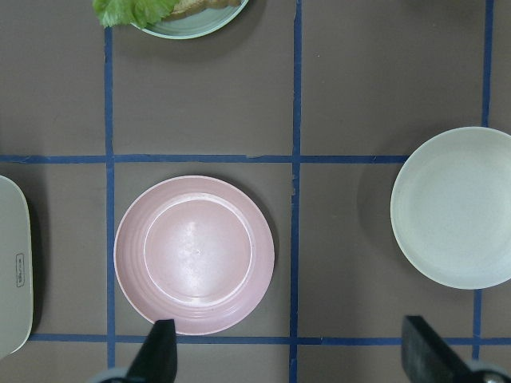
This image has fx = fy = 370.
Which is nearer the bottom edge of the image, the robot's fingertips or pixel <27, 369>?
Pixel <27, 369> is closer to the bottom edge than the robot's fingertips.
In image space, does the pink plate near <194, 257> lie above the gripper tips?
Yes.
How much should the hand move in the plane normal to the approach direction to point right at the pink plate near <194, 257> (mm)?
Move the gripper 98 millimeters to the left and 65 millimeters down.
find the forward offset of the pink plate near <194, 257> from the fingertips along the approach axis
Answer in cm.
Something like 32.3 centimeters.
